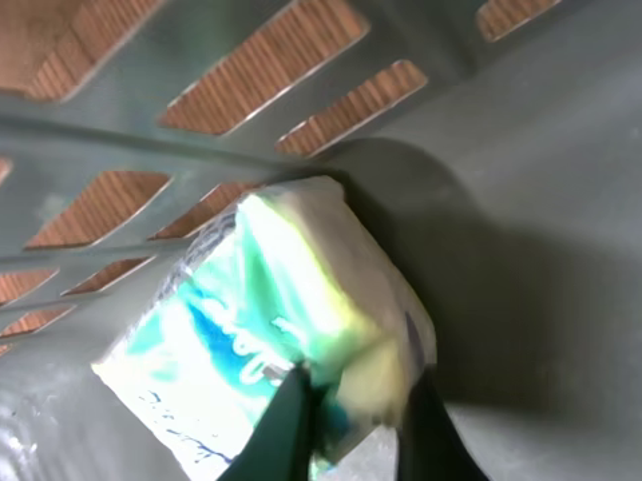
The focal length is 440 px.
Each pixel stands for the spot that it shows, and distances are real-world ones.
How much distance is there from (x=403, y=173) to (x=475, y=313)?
0.034 metres

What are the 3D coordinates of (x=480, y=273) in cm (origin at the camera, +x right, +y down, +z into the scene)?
(3.3, 0.7, 8.9)

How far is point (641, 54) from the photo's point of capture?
67 mm

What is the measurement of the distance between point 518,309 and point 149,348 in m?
0.079

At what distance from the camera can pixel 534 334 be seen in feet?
0.283

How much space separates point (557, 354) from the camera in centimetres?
8.5

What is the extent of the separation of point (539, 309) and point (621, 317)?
14mm

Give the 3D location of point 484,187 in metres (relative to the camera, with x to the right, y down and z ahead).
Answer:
(0.033, -0.011, 0.085)

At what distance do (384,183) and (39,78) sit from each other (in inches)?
6.75

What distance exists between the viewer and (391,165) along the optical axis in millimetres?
93

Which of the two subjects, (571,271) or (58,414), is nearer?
(571,271)

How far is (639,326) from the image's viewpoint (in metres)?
0.077

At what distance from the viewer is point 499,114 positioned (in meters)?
0.079

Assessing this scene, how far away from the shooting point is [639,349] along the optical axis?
0.078 meters

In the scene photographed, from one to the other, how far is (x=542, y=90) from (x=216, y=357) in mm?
80

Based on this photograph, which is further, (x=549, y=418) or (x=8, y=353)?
(x=8, y=353)

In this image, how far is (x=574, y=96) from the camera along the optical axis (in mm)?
74

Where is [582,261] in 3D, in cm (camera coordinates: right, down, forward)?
(5.0, 0.4, 8.0)

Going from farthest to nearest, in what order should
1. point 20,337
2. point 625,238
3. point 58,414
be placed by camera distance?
point 58,414 → point 20,337 → point 625,238

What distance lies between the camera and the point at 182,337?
91 mm

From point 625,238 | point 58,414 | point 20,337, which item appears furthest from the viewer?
point 58,414

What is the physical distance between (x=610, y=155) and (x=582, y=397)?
4.8 centimetres
